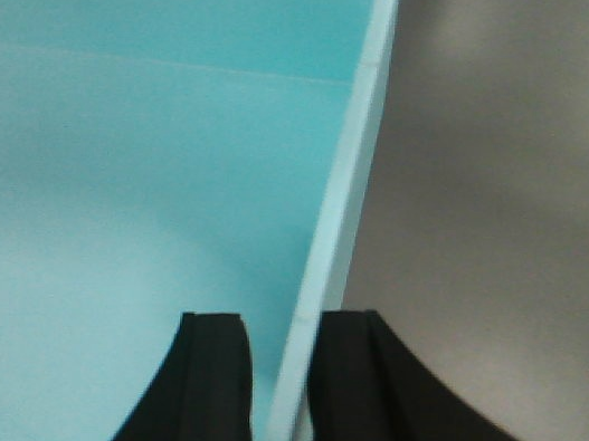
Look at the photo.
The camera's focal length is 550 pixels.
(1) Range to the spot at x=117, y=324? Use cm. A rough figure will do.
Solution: 20 cm
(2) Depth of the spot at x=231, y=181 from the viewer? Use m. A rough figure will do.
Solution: 0.21 m
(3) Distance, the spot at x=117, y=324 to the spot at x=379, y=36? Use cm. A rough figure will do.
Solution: 14 cm
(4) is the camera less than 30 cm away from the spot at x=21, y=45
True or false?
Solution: true
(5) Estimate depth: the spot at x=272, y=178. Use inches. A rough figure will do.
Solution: 9 in
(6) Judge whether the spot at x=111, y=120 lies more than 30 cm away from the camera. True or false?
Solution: false
